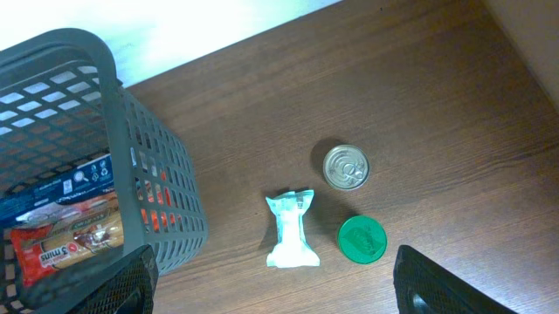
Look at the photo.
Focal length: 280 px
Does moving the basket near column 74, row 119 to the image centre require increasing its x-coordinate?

yes

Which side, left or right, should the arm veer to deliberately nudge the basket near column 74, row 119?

left

